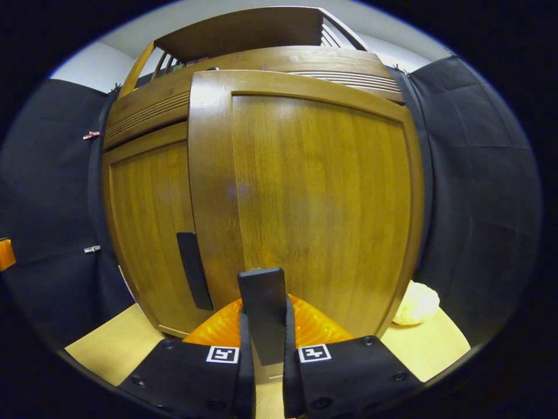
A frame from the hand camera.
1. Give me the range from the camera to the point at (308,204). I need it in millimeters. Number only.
142
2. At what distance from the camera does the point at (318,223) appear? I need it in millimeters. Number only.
147
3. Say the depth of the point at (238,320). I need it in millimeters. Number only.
91
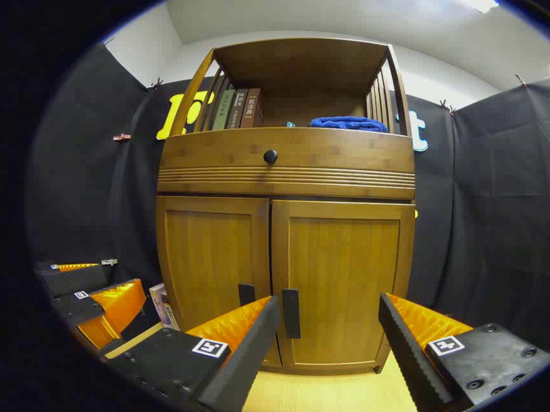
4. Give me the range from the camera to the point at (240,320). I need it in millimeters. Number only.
110
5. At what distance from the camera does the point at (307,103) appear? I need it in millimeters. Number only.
741
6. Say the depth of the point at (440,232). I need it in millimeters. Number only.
867
